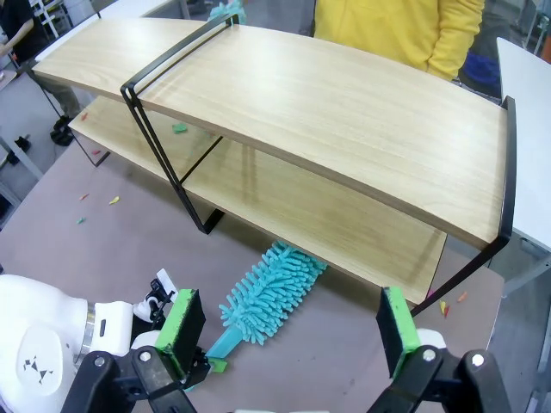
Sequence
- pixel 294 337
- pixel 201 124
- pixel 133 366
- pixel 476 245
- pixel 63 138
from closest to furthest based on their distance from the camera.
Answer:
pixel 133 366, pixel 476 245, pixel 201 124, pixel 294 337, pixel 63 138

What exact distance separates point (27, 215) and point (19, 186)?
1450mm

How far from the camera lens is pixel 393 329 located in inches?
4.30

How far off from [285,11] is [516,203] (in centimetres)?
196.3

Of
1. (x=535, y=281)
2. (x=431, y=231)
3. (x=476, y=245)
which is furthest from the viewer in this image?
(x=535, y=281)

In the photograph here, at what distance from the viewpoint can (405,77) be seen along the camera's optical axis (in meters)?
0.305

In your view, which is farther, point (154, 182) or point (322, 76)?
point (154, 182)

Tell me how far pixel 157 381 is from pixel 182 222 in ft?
2.016

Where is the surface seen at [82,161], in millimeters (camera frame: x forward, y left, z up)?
(856, 592, 172)

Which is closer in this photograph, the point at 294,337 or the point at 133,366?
the point at 133,366

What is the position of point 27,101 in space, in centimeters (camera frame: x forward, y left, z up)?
(237.8, 251.0, 118.6)

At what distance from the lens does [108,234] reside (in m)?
0.685

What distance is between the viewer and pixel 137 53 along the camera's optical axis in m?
0.381

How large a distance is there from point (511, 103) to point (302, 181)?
315 mm

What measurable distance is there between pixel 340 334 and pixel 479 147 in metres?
0.369

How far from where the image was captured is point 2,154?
1.922m

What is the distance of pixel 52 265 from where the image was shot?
0.656m

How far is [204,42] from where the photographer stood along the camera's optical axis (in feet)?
1.212

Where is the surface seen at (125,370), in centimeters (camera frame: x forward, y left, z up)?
(9.2, 5.0, -5.4)

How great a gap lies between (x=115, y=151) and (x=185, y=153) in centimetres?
15.6

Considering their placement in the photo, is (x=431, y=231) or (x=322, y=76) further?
(x=431, y=231)

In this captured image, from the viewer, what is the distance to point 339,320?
0.508 metres

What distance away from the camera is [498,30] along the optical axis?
1536 millimetres
